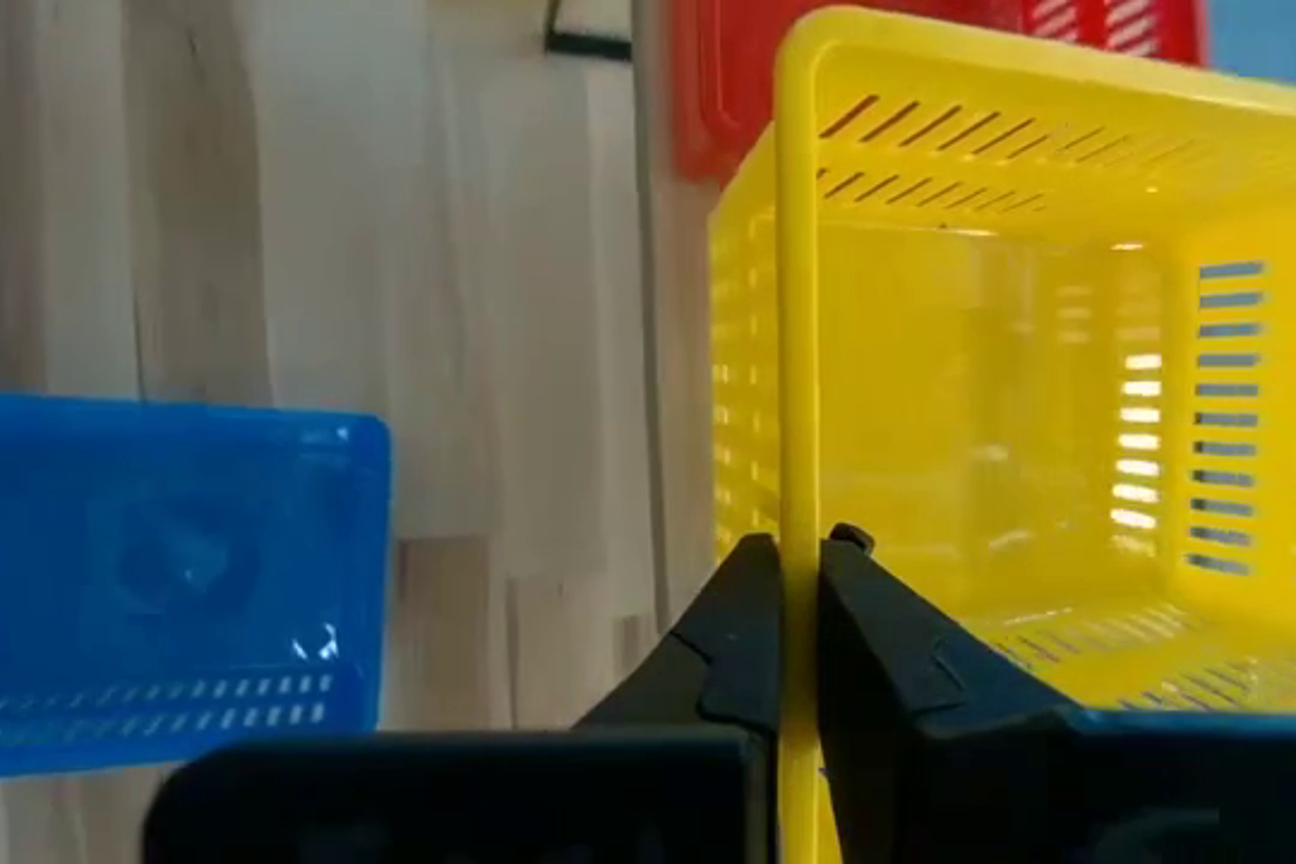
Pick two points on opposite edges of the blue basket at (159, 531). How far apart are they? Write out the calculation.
Real size ≈ 12.2 cm
Edges: (162, 406), (162, 759)
Size in pixels = 759 - 406 = 353 px
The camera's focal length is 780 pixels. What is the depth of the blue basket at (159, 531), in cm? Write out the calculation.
Depth = focal length * real size / size in pixels = 780 * 12.2 / 353 = 27.0 cm
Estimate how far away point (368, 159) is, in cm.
32.5
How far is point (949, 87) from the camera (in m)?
0.12
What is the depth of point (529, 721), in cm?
34.6
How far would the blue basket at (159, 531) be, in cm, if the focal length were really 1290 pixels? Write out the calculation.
Depth = focal length * real size / size in pixels = 1290 * 12.2 / 353 = 44.6 cm
